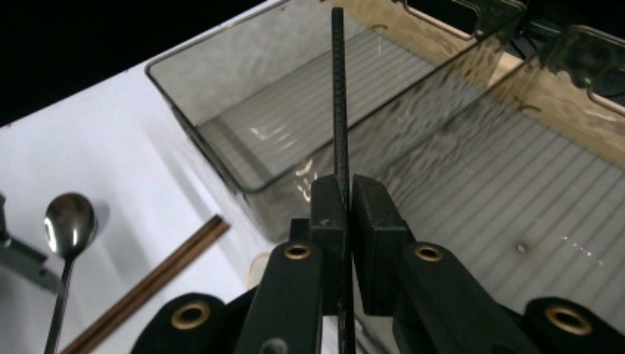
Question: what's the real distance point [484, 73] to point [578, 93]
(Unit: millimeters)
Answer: 70

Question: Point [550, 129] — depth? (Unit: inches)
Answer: 10.6

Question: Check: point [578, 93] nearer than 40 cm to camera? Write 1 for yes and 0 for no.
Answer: 1

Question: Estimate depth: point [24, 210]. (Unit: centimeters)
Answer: 27.4

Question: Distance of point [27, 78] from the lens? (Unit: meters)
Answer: 0.364

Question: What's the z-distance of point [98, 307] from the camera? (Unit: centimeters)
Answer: 22.3

